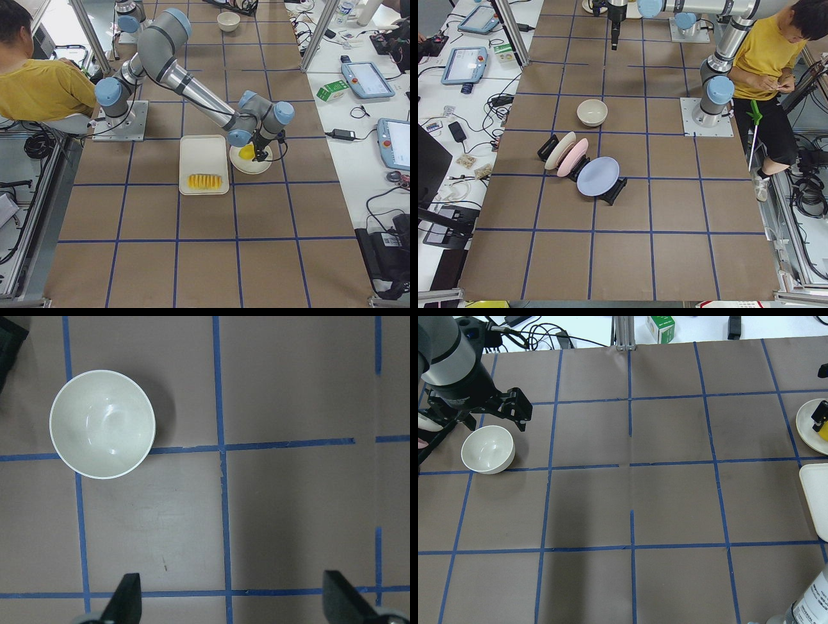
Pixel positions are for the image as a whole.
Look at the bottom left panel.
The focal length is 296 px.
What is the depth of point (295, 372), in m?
0.454
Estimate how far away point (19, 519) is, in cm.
50.0
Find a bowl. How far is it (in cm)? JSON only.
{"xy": [102, 424], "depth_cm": 47.5}
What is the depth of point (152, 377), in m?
0.469
